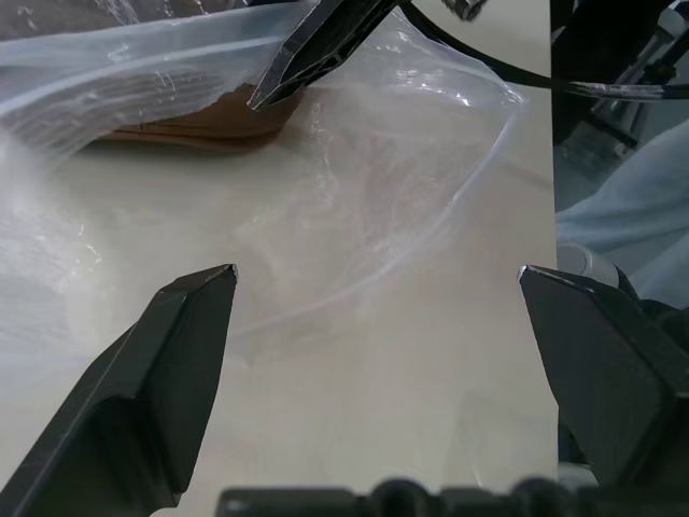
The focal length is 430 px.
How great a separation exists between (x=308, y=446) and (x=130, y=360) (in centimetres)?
10.3

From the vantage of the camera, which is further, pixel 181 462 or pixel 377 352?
pixel 377 352

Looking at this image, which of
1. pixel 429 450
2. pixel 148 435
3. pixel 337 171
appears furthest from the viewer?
pixel 337 171

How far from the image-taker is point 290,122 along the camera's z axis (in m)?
0.240

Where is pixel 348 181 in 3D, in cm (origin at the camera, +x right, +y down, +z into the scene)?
(0.2, -4.3, 23.0)

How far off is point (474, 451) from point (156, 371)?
0.472 ft

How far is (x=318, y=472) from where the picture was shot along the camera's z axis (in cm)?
14.6

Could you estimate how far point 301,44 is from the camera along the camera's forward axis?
0.143 m

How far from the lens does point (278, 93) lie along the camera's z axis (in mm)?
157

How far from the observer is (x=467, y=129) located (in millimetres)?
286

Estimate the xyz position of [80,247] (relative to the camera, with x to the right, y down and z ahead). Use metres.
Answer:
(-0.104, -0.006, 0.164)

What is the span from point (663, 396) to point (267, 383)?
0.416 ft

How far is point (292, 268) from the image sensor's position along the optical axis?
18.9 centimetres

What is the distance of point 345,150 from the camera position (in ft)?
0.798

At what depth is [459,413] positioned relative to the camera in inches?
6.86

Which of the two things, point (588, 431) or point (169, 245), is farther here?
point (169, 245)

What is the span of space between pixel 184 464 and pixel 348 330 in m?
0.114

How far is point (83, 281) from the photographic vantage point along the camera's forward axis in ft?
0.518

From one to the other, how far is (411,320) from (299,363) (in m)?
0.056

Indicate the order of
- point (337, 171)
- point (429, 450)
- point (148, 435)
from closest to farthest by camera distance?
1. point (148, 435)
2. point (429, 450)
3. point (337, 171)

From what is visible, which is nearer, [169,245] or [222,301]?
[222,301]

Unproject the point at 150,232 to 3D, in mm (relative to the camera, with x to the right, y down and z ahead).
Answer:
(-82, -12, 177)

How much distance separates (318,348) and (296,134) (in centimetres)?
12.6
